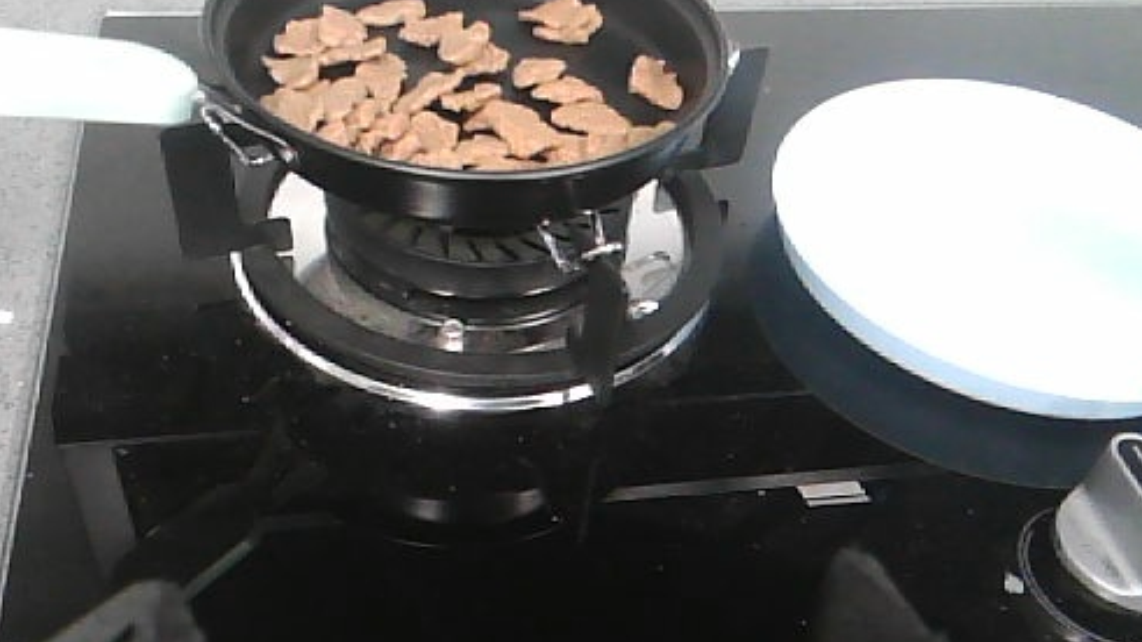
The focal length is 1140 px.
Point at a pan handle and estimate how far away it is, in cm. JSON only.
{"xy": [726, 131], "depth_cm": 43.6}
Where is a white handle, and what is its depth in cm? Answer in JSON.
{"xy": [24, 73], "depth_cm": 27.8}
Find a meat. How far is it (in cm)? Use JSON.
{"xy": [654, 82], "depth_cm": 38.8}
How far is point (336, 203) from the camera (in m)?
0.388
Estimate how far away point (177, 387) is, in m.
0.369
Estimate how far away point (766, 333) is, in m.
0.407
